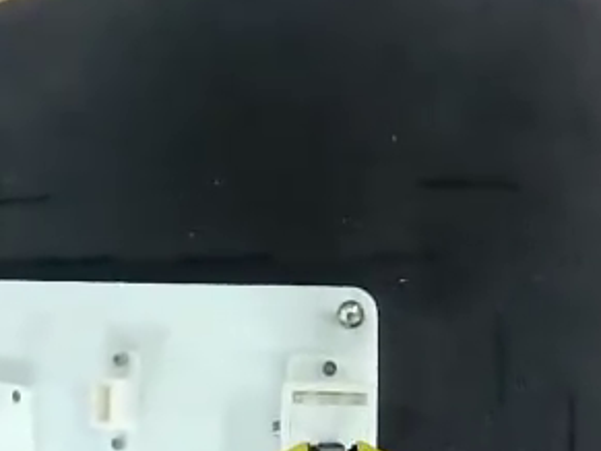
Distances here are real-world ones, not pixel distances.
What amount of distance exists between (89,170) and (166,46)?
3.04 inches

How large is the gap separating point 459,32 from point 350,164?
103 millimetres

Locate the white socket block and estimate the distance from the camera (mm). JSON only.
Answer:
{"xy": [329, 408], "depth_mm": 121}

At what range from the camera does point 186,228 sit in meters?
0.175

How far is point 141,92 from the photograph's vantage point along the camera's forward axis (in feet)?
0.668

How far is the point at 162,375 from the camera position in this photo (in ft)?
0.482

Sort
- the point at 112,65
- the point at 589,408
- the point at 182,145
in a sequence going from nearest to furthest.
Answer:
the point at 589,408
the point at 182,145
the point at 112,65

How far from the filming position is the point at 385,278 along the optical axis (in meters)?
0.163

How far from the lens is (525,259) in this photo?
0.161m

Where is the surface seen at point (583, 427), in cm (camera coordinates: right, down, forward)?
(11.3, 7.8, 13.5)

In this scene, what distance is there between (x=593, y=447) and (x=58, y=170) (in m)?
0.273

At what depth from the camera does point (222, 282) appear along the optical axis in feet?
0.546

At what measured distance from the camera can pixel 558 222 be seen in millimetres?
166

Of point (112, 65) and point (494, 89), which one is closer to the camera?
point (494, 89)

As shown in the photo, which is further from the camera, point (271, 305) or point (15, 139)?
point (15, 139)

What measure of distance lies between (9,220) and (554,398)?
261 millimetres

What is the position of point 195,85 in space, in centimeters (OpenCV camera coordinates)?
(-5.2, -6.8, 20.2)

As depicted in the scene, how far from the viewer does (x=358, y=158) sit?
0.181 meters
